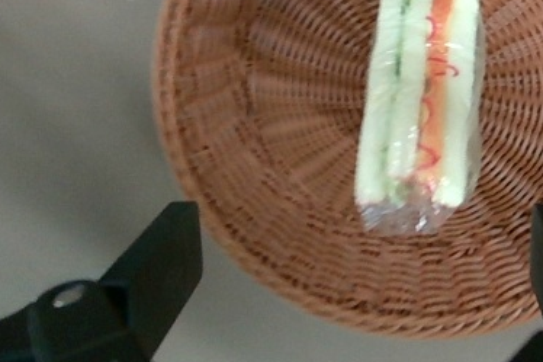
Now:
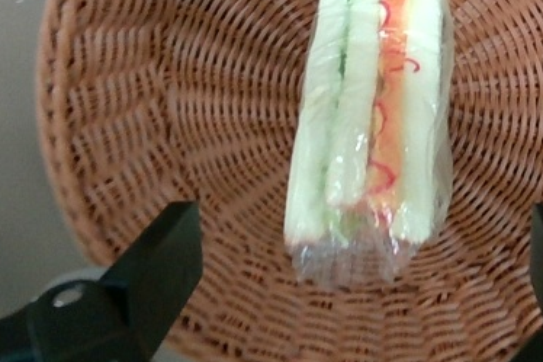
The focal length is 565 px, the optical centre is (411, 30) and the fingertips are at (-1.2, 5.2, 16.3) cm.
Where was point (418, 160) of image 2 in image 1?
[455, 146]
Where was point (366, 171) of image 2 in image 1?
[416, 153]
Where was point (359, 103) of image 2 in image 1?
[411, 102]
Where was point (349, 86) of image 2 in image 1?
[403, 87]
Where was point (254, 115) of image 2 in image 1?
[319, 98]
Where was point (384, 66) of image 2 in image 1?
[430, 71]
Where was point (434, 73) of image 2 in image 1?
[469, 78]
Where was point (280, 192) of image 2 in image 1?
[339, 161]
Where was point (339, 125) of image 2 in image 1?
[396, 118]
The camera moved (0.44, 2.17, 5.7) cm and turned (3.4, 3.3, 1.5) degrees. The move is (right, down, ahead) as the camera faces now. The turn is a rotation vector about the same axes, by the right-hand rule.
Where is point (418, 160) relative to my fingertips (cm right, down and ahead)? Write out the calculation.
Match in image 1: (455, 146)
Lens distortion: small
Corrected for the turn = (455, 146) rotated by (-3.4, -3.3, -1.5) degrees = (426, 180)
Disparity in y = 180 − 160 = 20 px
Pixels from centre = 180 − 30 = 150 px
Depth = (focal length × move down − pixels from centre × move ahead) ÷ disparity = (565 × 2.17 − 150 × 5.7) ÷ 20 = (1226.05 − 855) ÷ 20 = 371.05 ÷ 20 = 18.6 cm
Right of the camera = (x − centre x) × depth ÷ focal length = (418 − 411) × 18.6 ÷ 565 = 0.2 cm
Down from the camera = (y − centre y) × depth ÷ focal length = (160 − 30) × 18.6 ÷ 565 = 4.3 cm
From the fingertips = (right, down, depth) − fingertips = (0.2, 4.3, 18.6) − (-1.2, 5.2, 16.3) = (1.4, -0.9, 2.3) cm
If I closed now, would that point be between the fingertips? no
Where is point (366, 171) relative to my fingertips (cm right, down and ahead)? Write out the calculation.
Match in image 1: (416, 153)
Lens distortion: small
Corrected for the turn = (416, 153) rotated by (-3.4, -3.3, -1.5) degrees = (387, 189)
Disparity in x = 387 − 366 = 21 px
Pixels from centre = 387 − 411 = -24 px
Depth = (focal length × move right − pixels from centre × move ahead) ÷ disparity = (565 × 0.44 − (-24) × 5.7) ÷ 21 = (248.6 − (-136.8)) ÷ 21 = 385.4 ÷ 21 = 18.4 cm
Right of the camera = (x − centre x) × depth ÷ focal length = (366 − 411) × 18.4 ÷ 565 = -1.5 cm
Down from the camera = (y − centre y) × depth ÷ focal length = (171 − 30) × 18.4 ÷ 565 = 4.6 cm
From the fingertips = (right, down, depth) − fingertips = (-1.5, 4.6, 18.4) − (-1.2, 5.2, 16.3) = (-0.3, -0.6, 2.1) cm
If I closed now, would that point be between the fingertips? no
